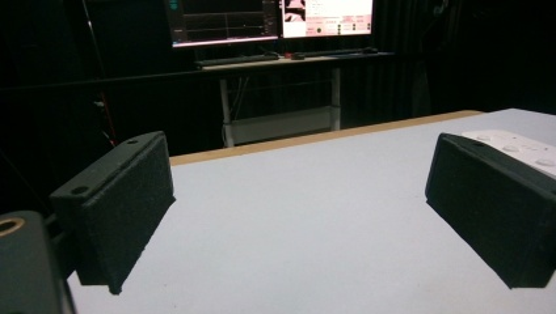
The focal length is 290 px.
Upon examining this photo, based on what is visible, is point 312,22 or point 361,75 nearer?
point 312,22

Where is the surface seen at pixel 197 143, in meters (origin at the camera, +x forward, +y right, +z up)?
(2.093, -0.594, 0.103)

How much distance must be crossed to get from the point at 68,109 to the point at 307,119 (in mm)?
1435

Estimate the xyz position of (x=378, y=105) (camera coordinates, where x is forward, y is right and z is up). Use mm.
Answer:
(2419, 852, 443)

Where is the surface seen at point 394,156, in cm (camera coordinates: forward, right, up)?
(41.9, 17.1, 0.1)

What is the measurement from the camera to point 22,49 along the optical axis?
3.658 feet

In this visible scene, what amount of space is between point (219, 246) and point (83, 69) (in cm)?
139.5

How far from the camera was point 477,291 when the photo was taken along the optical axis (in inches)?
7.50

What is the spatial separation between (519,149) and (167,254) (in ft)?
1.323

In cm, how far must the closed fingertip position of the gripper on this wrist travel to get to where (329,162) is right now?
30.9

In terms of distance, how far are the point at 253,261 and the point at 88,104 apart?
1.379 meters

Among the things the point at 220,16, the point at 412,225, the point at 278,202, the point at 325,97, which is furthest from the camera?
the point at 325,97

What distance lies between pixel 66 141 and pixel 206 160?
3.631 feet

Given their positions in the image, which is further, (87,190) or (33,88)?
(33,88)

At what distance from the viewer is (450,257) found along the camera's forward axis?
0.221 meters

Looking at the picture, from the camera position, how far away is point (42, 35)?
45.50 inches

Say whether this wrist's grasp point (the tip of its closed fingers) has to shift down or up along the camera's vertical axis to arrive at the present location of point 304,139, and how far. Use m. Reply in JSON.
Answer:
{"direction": "up", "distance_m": 0.038}

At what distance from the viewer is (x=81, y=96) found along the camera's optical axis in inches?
49.17

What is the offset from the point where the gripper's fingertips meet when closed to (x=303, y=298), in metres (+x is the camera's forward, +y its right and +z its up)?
(0.083, 0.008, -0.096)

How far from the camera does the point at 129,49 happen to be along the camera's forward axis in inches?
71.49

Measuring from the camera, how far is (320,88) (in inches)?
89.50

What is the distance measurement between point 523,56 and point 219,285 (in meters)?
1.340

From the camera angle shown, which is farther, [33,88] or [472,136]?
[33,88]

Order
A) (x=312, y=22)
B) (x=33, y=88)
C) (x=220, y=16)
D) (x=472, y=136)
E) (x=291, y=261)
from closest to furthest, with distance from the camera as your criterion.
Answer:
1. (x=291, y=261)
2. (x=472, y=136)
3. (x=33, y=88)
4. (x=220, y=16)
5. (x=312, y=22)

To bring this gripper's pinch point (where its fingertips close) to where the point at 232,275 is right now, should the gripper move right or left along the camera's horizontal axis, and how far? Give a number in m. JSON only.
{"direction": "left", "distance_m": 0.045}

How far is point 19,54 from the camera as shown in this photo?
1.106 meters

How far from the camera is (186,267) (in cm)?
23.1
